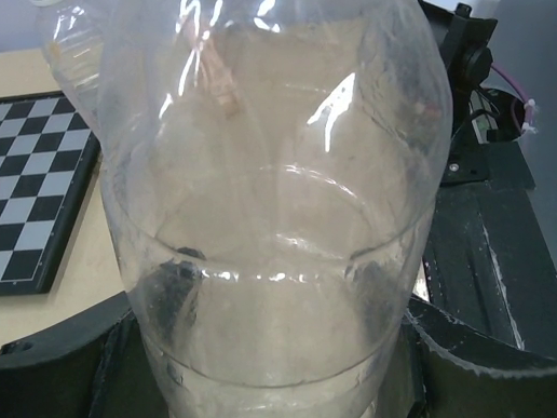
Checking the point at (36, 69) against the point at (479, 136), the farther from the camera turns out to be the point at (36, 69).
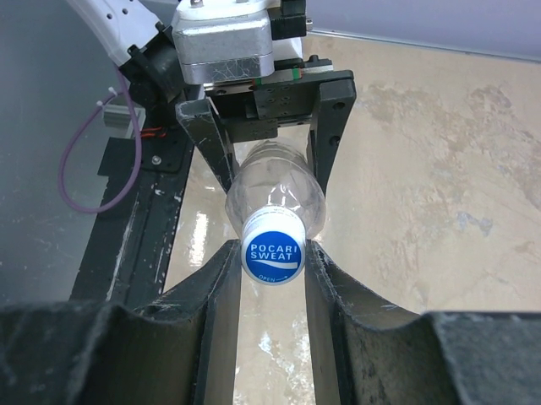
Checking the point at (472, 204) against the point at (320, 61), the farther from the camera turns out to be the point at (472, 204).
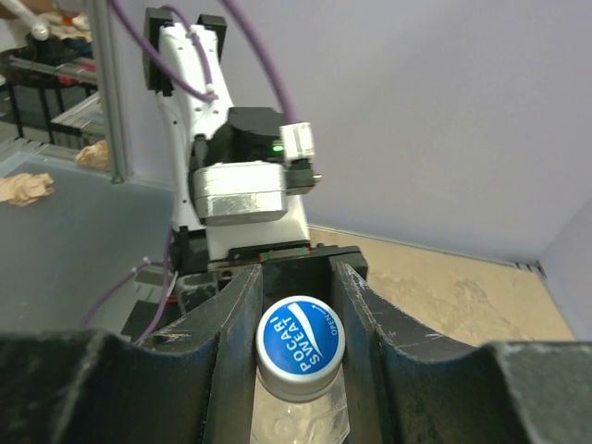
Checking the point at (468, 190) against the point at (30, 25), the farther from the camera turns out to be the point at (30, 25).
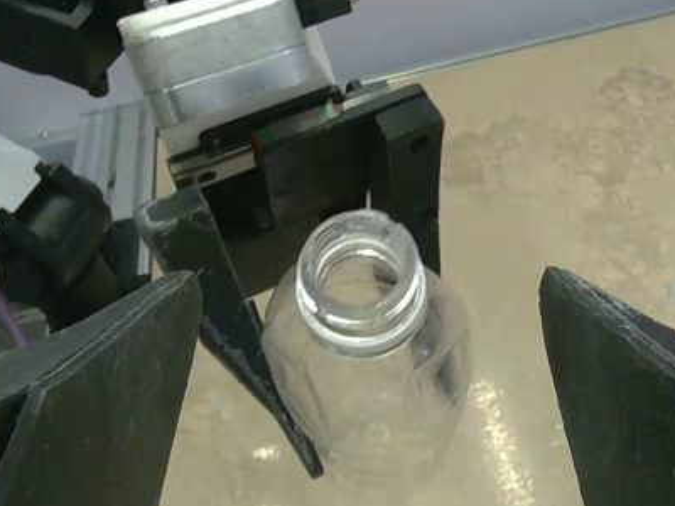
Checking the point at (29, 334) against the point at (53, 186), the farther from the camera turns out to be the point at (29, 334).
